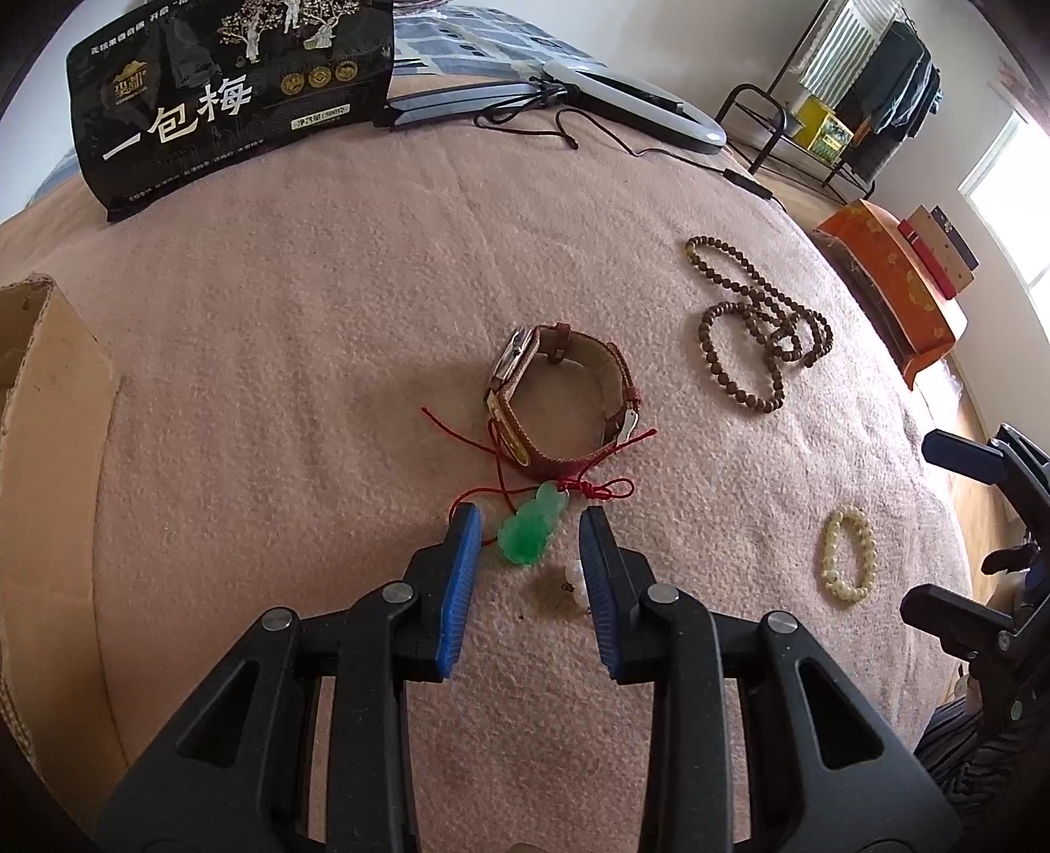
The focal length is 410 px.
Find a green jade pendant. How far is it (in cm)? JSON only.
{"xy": [531, 531], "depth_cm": 12.8}
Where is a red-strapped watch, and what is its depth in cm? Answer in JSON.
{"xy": [559, 400], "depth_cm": 16.0}
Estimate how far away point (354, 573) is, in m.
0.111
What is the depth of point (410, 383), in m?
0.146
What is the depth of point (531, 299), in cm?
18.1
